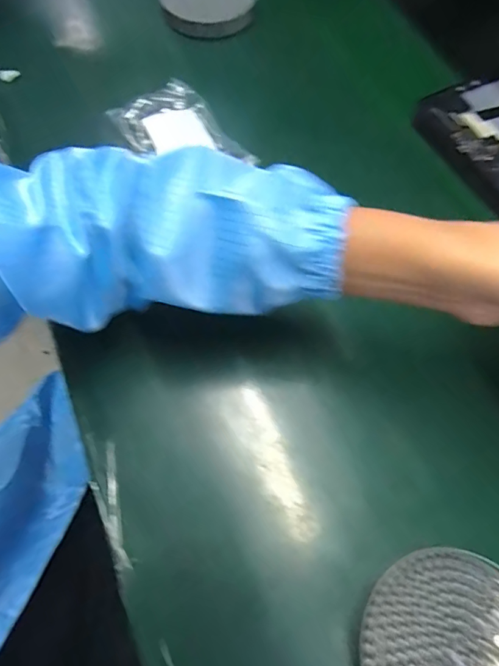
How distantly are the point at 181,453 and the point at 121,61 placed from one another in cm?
56.0

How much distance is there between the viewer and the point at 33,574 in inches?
12.71

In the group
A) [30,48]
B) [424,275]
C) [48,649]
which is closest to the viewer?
[424,275]

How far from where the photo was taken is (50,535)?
0.36 metres

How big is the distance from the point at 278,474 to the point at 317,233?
0.18 m

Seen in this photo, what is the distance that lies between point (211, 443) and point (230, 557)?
0.07m

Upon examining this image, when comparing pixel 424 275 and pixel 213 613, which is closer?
pixel 424 275

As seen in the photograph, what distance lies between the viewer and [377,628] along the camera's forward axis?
264mm

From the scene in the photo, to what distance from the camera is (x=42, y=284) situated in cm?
22.5

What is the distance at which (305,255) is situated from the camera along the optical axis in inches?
8.79

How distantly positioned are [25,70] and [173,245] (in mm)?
432

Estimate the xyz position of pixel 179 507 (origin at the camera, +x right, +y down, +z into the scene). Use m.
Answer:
(-0.048, 0.120, 0.300)

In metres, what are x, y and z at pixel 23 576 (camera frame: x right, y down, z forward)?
(-0.165, 0.177, 0.321)

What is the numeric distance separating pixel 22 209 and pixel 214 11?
16.74 inches

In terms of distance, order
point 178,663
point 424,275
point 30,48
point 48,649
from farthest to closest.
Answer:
point 30,48, point 48,649, point 178,663, point 424,275

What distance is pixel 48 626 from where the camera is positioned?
35.3 centimetres

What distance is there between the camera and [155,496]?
0.30 metres

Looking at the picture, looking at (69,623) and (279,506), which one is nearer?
(279,506)

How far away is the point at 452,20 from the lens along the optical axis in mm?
1242

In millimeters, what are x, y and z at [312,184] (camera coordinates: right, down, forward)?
(34, -81, 226)

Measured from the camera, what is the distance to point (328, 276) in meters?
0.24

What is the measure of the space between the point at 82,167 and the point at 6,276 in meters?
0.07

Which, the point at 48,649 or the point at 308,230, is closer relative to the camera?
the point at 308,230
